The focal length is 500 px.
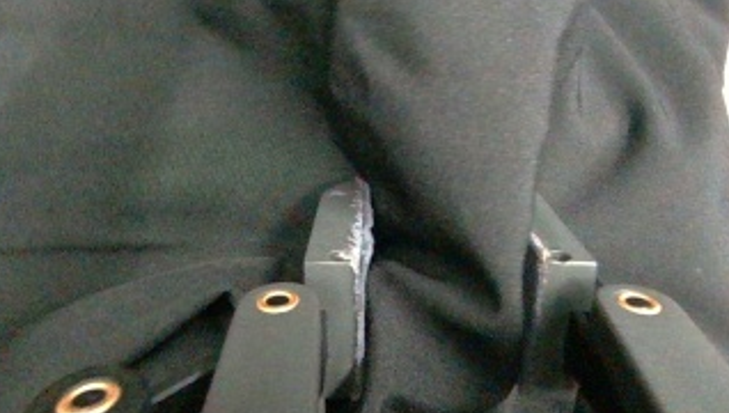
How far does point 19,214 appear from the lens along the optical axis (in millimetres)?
87

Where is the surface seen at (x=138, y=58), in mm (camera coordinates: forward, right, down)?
(97, -44, -29)

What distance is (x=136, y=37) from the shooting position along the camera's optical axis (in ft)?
0.32

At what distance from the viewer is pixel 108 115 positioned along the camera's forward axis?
0.09m

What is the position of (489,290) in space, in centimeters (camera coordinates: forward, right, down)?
(7.5, 1.9, 1.3)

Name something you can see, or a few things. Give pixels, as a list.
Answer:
- black cloth [448, 86]

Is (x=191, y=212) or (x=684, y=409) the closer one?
(x=684, y=409)

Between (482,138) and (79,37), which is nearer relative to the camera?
(482,138)

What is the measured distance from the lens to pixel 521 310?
7.4cm

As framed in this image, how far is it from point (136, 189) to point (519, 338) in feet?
0.23

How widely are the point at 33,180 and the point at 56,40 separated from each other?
0.089 feet

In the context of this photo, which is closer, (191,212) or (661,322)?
(661,322)

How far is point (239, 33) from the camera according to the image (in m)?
0.10

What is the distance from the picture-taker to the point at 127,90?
9.5cm

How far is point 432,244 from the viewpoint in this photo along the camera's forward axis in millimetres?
81

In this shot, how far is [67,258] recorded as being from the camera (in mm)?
87
